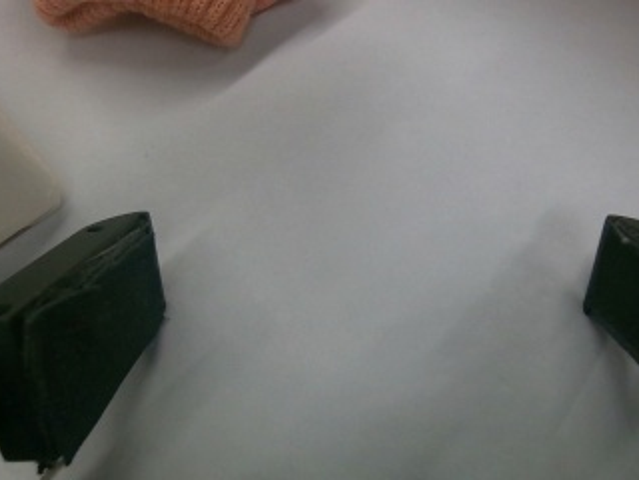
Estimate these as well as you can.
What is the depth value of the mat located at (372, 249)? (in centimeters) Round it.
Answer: 10cm
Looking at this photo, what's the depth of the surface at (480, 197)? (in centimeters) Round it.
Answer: 11cm
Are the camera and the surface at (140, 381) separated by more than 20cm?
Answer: no
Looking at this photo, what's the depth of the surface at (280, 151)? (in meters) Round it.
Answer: 0.11m
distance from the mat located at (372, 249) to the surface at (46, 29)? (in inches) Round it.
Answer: 5in
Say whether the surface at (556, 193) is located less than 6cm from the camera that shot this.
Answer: no
